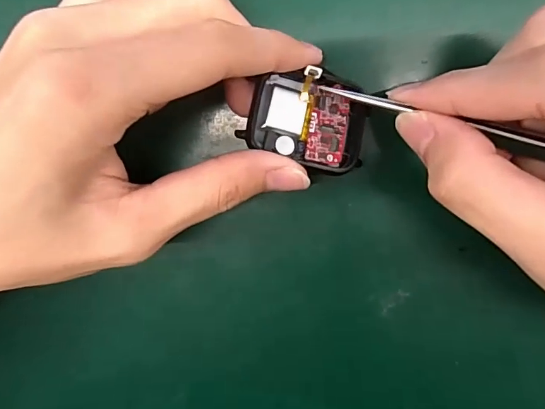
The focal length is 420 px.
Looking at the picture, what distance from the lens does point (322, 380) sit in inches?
7.92

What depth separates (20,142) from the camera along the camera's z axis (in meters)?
0.106

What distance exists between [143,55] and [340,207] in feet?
0.349

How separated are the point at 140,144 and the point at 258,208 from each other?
0.057m

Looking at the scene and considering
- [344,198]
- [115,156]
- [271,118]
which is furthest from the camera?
[344,198]

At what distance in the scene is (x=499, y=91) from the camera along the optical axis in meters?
0.122

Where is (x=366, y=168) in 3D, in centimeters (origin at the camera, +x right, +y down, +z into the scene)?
(3.8, -1.6, 18.0)

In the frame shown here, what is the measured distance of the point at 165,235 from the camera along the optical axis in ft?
0.465

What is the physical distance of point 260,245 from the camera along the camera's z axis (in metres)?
0.190

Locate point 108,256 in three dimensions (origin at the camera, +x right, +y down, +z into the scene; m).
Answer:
(-0.055, 0.017, 0.137)

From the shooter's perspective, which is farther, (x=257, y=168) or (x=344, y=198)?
(x=344, y=198)

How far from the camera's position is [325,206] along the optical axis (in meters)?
0.185

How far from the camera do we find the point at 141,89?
11.1 centimetres

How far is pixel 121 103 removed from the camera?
10.8 centimetres

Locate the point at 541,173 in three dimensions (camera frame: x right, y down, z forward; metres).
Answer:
(0.089, -0.011, 0.150)

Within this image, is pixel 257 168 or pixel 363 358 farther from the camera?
pixel 363 358

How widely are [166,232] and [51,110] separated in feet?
0.183

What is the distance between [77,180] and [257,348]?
0.120m

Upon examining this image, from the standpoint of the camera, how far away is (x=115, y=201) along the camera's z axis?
0.441 feet

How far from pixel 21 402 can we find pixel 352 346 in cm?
17.5

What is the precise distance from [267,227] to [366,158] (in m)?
0.051

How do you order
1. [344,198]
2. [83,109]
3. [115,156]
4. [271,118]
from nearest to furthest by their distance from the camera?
1. [83,109]
2. [115,156]
3. [271,118]
4. [344,198]

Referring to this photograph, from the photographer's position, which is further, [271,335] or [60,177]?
[271,335]
